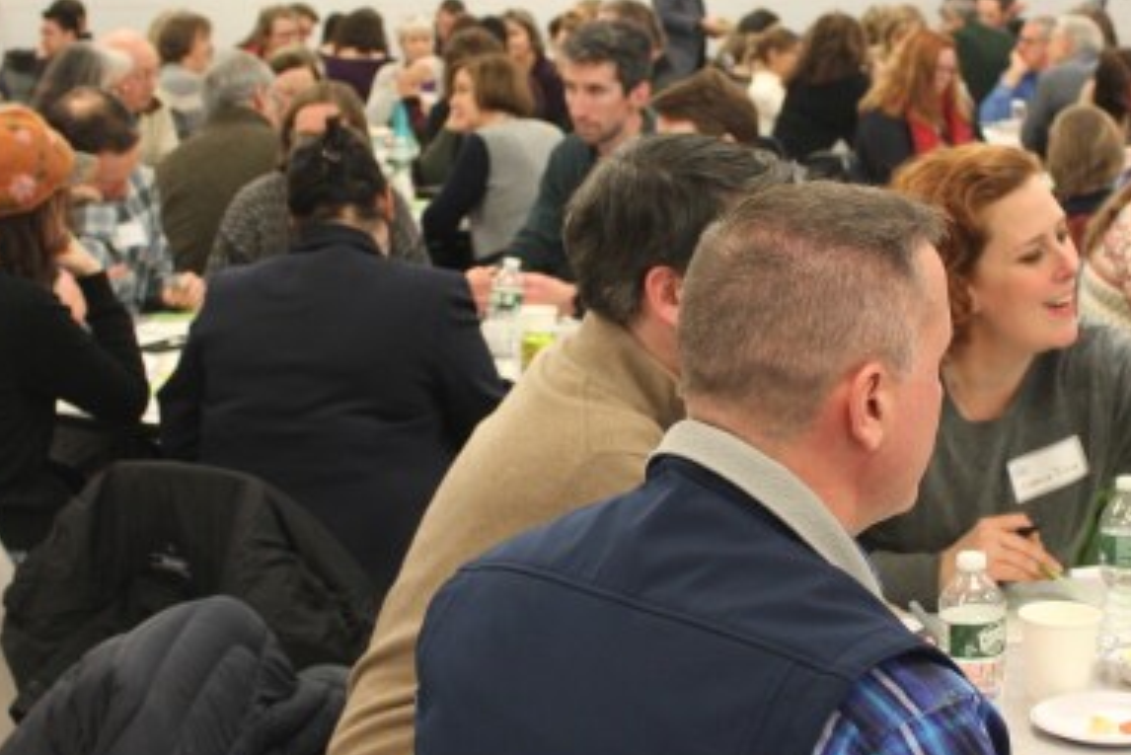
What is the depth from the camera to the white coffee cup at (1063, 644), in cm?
273.4
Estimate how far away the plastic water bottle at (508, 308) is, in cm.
527.3
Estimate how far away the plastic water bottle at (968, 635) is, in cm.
266.2
